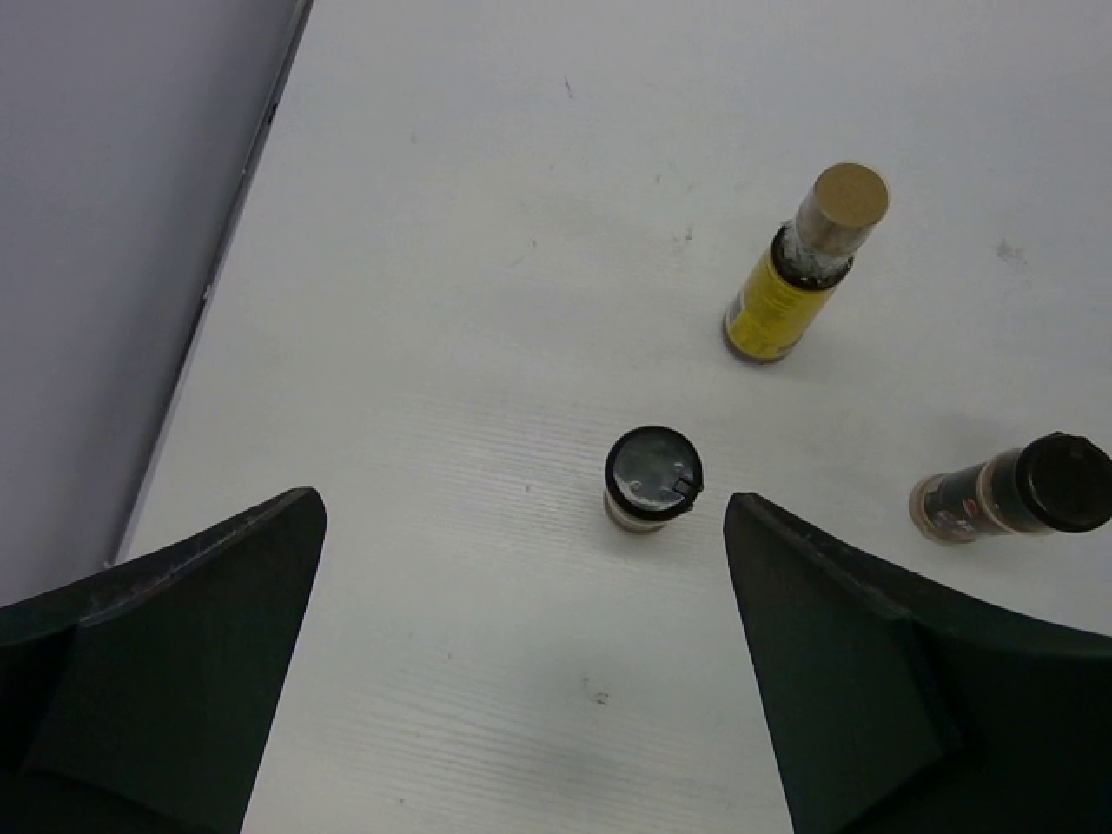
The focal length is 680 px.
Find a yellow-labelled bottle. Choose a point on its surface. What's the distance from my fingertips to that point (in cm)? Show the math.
Where the fingertips would meet: pixel (523, 506), depth ≈ 14.9 cm
Yellow-labelled bottle: pixel (805, 264), depth ≈ 28.7 cm
Forward = object depth − fingertip depth = 28.7 − 14.9 = 13.8 cm
Right of the fingertips ≈ 11.4 cm
Down from the fingertips ≈ -8.6 cm
Distance = √(forward² + right² + down²) = √(13.8² + 11.4² + (-8.6)²) = 19.9 cm
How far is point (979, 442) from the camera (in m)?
0.379
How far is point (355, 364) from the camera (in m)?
0.411
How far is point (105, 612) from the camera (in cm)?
8.0
